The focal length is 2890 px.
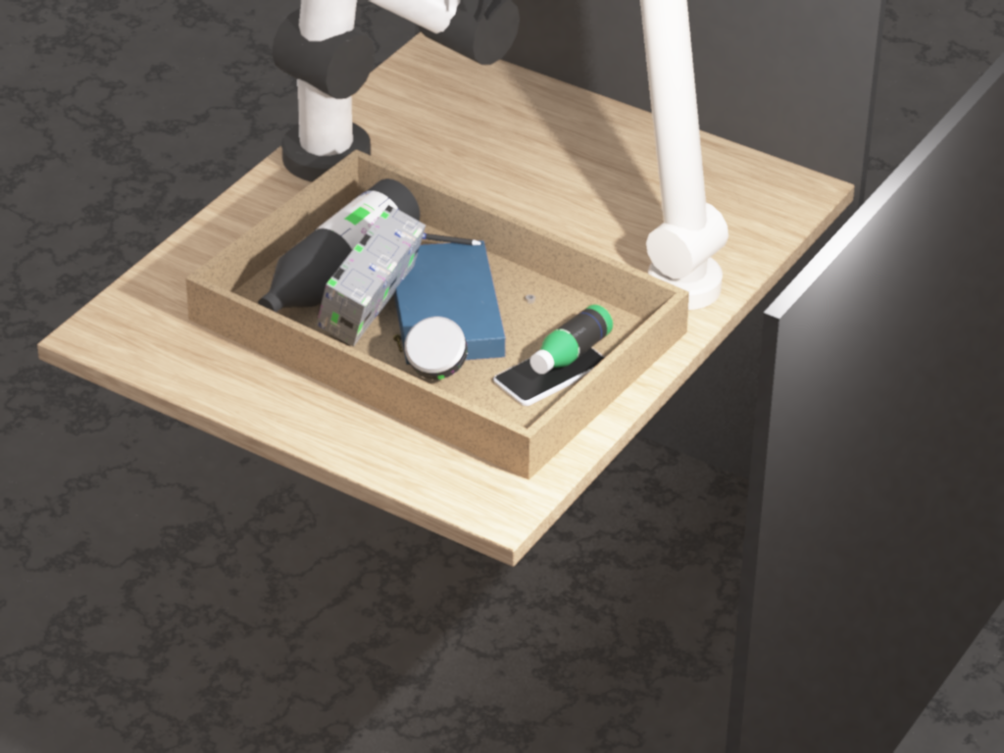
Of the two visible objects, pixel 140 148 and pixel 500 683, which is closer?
pixel 500 683

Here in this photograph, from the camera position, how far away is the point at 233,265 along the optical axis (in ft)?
13.770

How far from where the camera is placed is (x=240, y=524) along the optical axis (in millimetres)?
4832

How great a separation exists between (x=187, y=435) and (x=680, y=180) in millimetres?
1267

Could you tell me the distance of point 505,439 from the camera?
3.896 metres

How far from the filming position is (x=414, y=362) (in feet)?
13.214

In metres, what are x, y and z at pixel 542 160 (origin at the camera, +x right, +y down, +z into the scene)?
(0.063, -0.337, 4.499)

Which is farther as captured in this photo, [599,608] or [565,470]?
[599,608]

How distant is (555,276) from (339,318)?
0.356m

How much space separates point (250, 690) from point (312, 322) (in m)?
0.686

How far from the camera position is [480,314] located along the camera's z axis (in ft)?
13.552

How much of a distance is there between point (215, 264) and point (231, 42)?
1.909m

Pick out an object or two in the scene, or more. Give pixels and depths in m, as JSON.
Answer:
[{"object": "box", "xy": [453, 296], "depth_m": 4.162}, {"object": "bottle", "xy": [332, 246], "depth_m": 4.174}]

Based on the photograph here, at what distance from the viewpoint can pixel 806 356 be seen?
3.433 meters

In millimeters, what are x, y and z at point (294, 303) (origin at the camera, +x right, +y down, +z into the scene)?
(-298, -105, 4144)

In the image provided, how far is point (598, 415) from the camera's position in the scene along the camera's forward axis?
13.189 ft

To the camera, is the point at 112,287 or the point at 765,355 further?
the point at 112,287

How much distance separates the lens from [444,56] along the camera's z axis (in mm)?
4727
